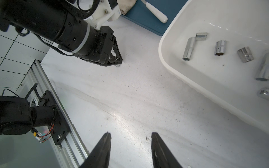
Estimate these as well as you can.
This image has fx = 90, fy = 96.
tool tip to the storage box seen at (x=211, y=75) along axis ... 0.13 m
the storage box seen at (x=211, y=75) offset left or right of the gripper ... Right 0.17 m
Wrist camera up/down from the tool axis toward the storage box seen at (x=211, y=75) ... Up
